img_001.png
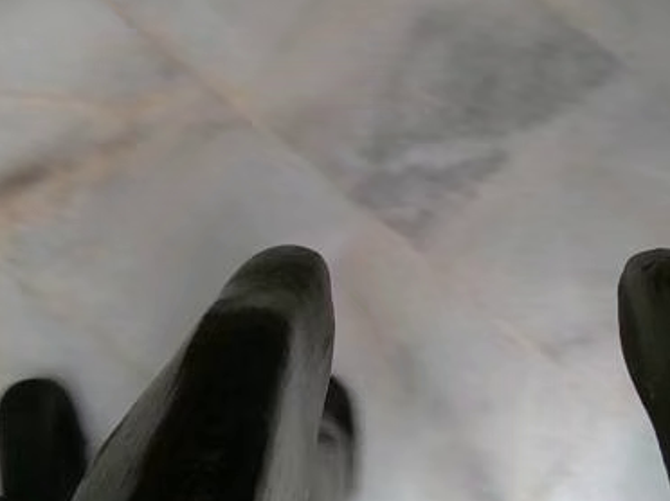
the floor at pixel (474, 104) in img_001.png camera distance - 61.9 centimetres.
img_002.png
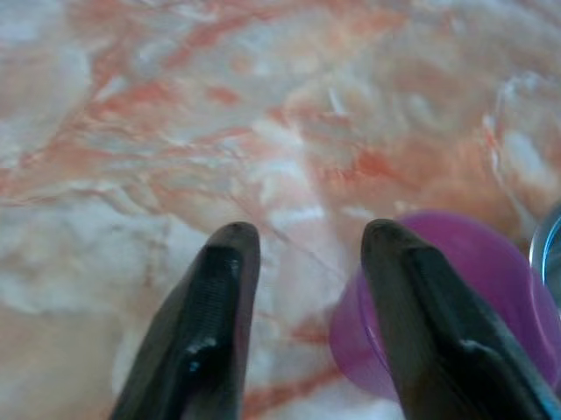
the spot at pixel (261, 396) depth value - 17.5 centimetres.
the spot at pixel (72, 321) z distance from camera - 18.5 centimetres.
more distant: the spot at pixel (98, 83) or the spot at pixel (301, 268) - The spot at pixel (98, 83).
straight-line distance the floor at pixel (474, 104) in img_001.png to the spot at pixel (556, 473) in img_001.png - 31.2 centimetres.
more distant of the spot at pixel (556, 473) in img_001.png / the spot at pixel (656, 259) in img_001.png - The spot at pixel (556, 473) in img_001.png.
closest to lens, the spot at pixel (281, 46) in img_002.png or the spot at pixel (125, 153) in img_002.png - The spot at pixel (125, 153) in img_002.png.
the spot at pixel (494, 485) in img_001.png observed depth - 58.3 centimetres.
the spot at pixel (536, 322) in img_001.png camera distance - 59.0 centimetres.
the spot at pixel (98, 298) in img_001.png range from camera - 63.6 centimetres.
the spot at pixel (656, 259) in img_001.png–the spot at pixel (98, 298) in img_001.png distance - 59.8 centimetres.
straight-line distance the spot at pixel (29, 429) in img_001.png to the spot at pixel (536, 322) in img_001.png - 41.8 centimetres.
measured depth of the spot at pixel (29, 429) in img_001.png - 59.7 centimetres.
